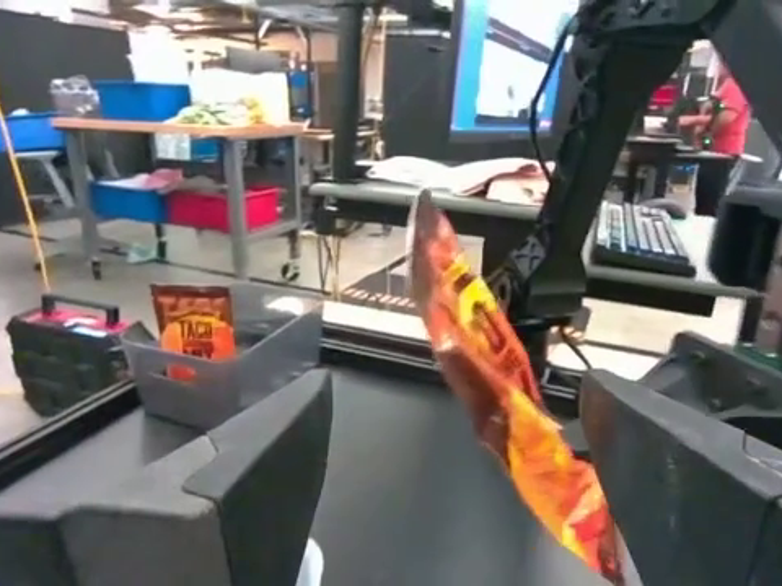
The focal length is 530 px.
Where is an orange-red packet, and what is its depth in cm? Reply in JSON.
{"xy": [194, 308], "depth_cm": 52.1}
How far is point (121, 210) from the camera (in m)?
3.451
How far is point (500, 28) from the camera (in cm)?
94.3
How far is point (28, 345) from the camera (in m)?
1.916
